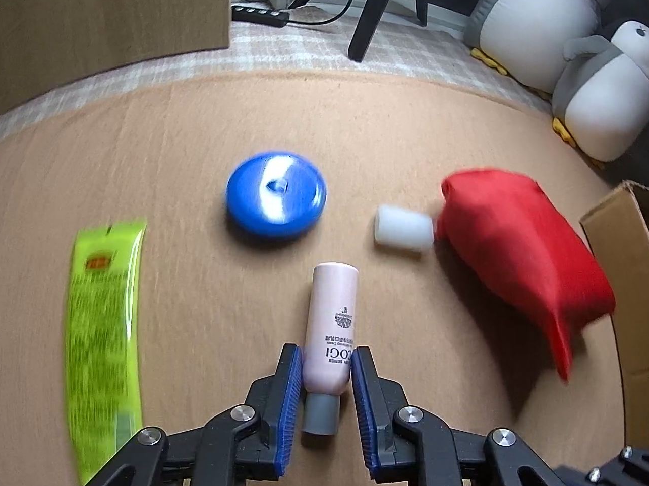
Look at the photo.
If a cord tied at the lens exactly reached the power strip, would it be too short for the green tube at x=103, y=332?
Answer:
No
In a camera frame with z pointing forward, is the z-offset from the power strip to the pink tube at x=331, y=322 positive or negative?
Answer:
Negative
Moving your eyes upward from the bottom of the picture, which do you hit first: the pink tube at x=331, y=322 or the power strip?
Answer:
The pink tube
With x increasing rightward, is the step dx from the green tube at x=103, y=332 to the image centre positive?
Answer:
Yes
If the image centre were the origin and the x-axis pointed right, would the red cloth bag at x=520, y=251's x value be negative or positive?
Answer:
Positive
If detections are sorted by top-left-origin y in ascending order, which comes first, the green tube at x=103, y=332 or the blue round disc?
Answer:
The blue round disc
